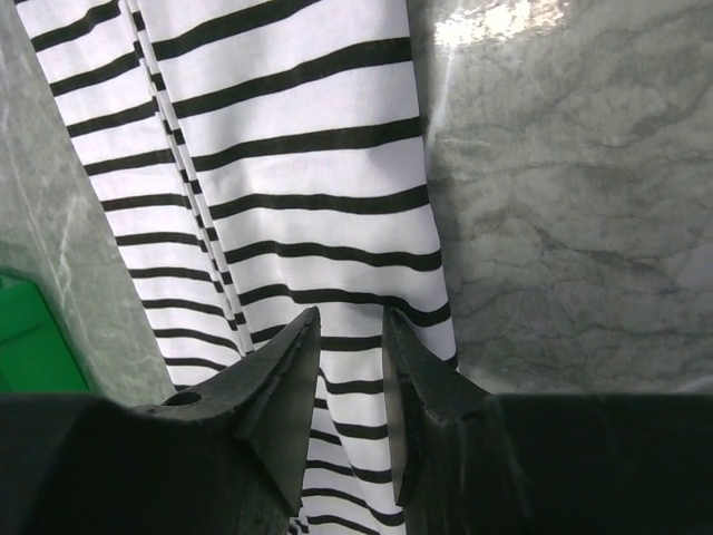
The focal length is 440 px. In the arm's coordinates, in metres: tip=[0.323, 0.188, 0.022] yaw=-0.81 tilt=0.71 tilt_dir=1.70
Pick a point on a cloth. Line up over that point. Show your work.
Cloth: at (243, 130)
Going straight down, the gripper lands at: (356, 314)
Gap right in the image: about -0.043 m
Gap up in the image: about 0.058 m
Image right, in the arm's axes = (cos(yaw), sin(yaw)) = (cos(-0.81), sin(-0.81)) = (0.689, -0.724)
Image up, in the arm's axes = (-sin(yaw), cos(yaw)) = (0.724, 0.689)
Move = gap right * image right + gap up * image up = -0.043 * (0.689, -0.724) + 0.058 * (0.724, 0.689) = (0.012, 0.071) m
Goal = tip + move = (0.323, 0.188) + (0.012, 0.071) = (0.335, 0.259) m
Length of the move = sqrt(0.012^2 + 0.071^2) = 0.072 m
Lined up already (within 0.02 m)? 0.072 >= 0.02, so no
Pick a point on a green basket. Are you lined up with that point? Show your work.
Green basket: at (38, 362)
Going straight down, the gripper lands at: (356, 314)
Gap right in the image: about -0.324 m
Gap up in the image: about -0.161 m
Image right, in the arm's axes = (cos(yaw), sin(yaw)) = (cos(-0.81), sin(-0.81)) = (0.689, -0.724)
Image up, in the arm's axes = (-sin(yaw), cos(yaw)) = (0.724, 0.689)
Move = gap right * image right + gap up * image up = -0.324 * (0.689, -0.724) + (-0.161) * (0.724, 0.689) = (-0.340, 0.124) m
Goal = tip + move = (0.323, 0.188) + (-0.340, 0.124) = (-0.017, 0.312) m
Length of the move = sqrt((-0.340)^2 + 0.124^2) = 0.362 m
Lined up (within 0.02 m)? 0.362 >= 0.02, so no
